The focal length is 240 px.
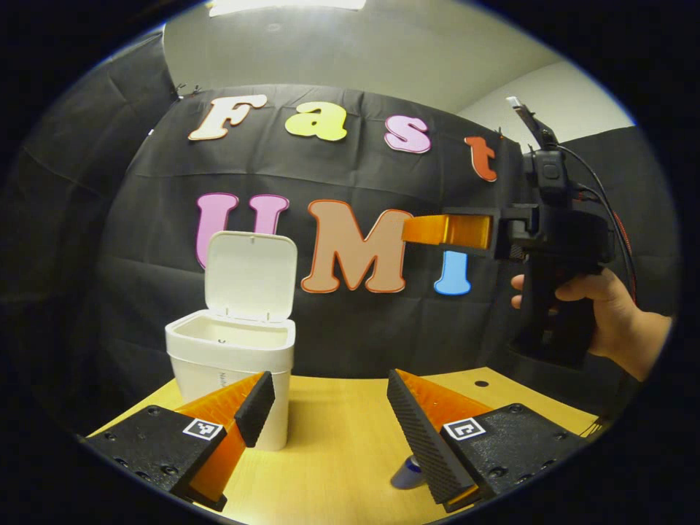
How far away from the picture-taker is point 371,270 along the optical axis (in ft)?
2.257

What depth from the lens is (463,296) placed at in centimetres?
72.8

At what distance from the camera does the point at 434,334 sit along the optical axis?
0.721 metres

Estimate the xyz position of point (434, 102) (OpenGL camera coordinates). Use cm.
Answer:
(88.2, 180.8, -165.0)

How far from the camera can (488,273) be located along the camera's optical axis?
2.410ft

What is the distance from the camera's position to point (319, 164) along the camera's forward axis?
26.25 inches

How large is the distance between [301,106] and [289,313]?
83.9 centimetres

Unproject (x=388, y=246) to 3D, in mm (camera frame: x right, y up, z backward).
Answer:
(116, 54, -687)

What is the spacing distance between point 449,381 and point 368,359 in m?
0.291

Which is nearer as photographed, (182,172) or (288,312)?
(288,312)

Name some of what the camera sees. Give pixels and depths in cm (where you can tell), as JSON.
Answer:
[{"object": "can", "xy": [409, 472]}, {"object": "counter", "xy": [334, 437], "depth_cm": 34.0}, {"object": "bin", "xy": [230, 364], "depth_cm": 23.4}]

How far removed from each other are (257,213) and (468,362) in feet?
3.146

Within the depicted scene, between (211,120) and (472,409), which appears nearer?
(472,409)

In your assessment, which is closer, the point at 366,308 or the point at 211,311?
the point at 211,311

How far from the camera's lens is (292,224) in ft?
2.101

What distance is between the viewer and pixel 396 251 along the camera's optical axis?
2.275ft

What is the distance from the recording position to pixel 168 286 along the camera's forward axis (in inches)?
22.47

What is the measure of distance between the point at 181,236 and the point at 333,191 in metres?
0.514
